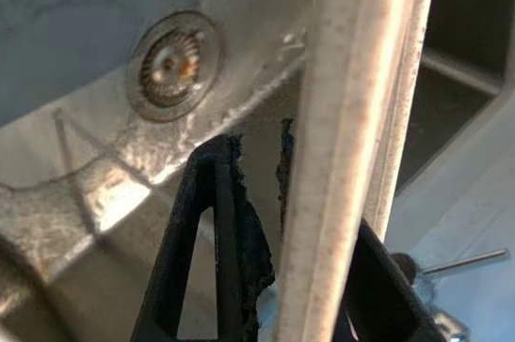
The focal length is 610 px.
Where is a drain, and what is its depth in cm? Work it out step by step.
Pixel: (176, 54)
Edges: (142, 116), (203, 17)
Apparent span = √((203 - 142)² + (116 - 17)²) = 116 px
Physical span ≈ 11.3 cm
Distance = focal length × physical span / apparent span = 610 × 11.3 / 116 = 59.4 cm
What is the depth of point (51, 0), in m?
0.47
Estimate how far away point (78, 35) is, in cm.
50.9
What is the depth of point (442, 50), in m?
0.66
